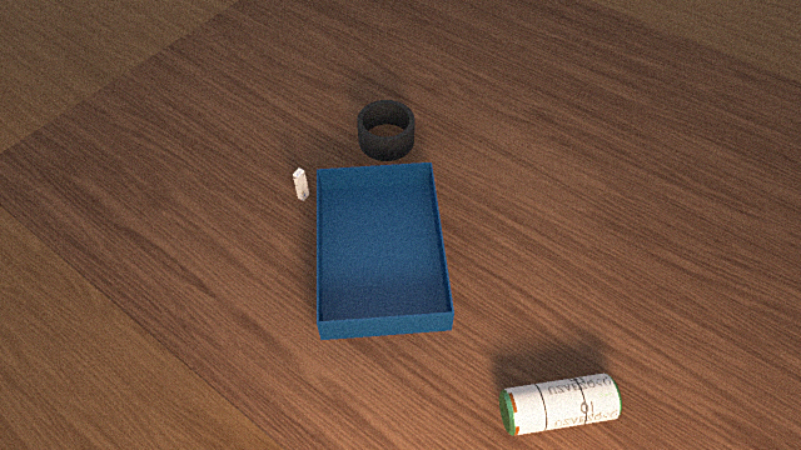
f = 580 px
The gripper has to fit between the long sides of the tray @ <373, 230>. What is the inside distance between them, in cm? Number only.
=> 17
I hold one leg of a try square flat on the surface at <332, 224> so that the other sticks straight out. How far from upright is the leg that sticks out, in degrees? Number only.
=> 0
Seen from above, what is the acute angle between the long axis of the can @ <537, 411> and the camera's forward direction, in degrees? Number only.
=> 81
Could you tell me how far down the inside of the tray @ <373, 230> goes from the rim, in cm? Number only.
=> 5
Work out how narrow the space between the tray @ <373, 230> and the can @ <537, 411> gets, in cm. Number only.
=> 11
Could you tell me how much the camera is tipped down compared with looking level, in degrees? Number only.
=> 54
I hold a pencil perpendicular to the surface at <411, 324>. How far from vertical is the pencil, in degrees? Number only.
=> 90
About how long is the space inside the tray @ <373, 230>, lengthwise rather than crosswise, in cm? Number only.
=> 25
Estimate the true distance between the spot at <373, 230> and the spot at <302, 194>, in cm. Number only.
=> 12
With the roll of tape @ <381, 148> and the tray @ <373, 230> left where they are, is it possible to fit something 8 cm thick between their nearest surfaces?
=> Nope.
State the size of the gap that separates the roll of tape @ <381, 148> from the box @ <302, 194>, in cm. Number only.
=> 12
